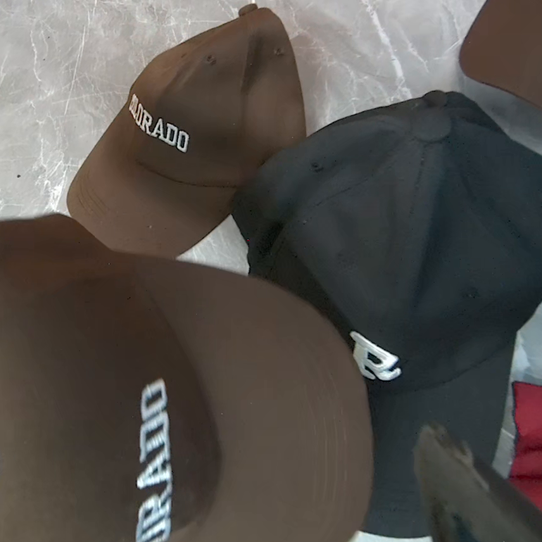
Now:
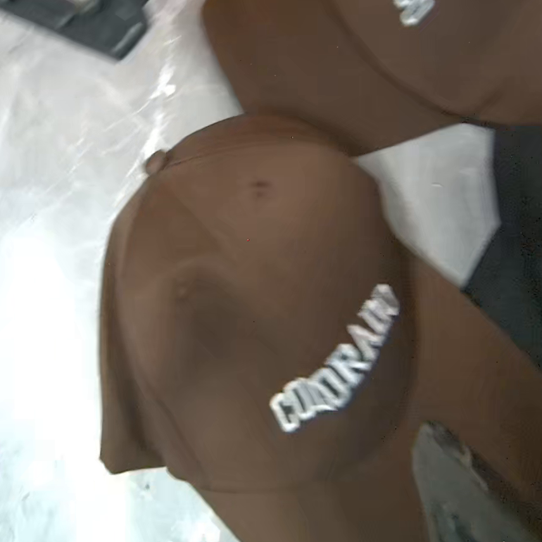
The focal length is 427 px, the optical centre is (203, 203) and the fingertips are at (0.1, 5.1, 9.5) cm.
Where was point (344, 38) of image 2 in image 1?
[154, 175]
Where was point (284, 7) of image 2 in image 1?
[113, 173]
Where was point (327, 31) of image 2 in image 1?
[142, 176]
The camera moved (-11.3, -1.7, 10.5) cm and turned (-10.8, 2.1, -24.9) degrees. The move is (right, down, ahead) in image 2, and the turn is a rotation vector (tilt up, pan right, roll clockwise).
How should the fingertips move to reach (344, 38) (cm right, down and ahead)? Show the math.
In image 1: (154, 175)
Lens distortion: small
Without the rotation = (154, 175) rotated by (10.8, -2.1, 24.9) degrees = (171, 72)
Disparity in x = 171 - 344 = -173 px
Pixels from centre = 171 - 203 = -32 px
Depth = (focal length * move right - pixels from centre * move ahead) / disparity = (427 * (-11.3) - (-32) * 10.5) / (-173) = (-4825.1 - (-336)) / (-173) = -4489.1 / (-173) = 25.9 cm
Right of the camera: about 8.6 cm
Down from the camera: about -9.4 cm
From the fingertips = (right, down, depth) - fingertips = (8.6, -9.4, 25.9) - (0.1, 5.1, 9.5) = (8.5, -14.5, 16.4) cm
Would the fingertips close on that exact spot? no
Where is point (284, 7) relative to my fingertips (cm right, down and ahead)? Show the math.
In image 1: (113, 173)
Lens distortion: small
Without the rotation = (113, 173) rotated by (10.8, -2.1, 24.9) degrees = (133, 51)
Disparity in x = 133 - 284 = -151 px
Pixels from centre = 133 - 203 = -70 px
Depth = (focal length * move right - pixels from centre * move ahead) / disparity = (427 * (-11.3) - (-70) * 10.5) / (-151) = (-4825.1 - (-735)) / (-151) = -4090.1 / (-151) = 27.1 cm
Right of the camera: about 5.2 cm
Down from the camera: about -11.6 cm
From the fingertips = (right, down, depth) - fingertips = (5.2, -11.6, 27.1) - (0.1, 5.1, 9.5) = (5.1, -16.7, 17.6) cm
Would the fingertips close on that exact spot? no
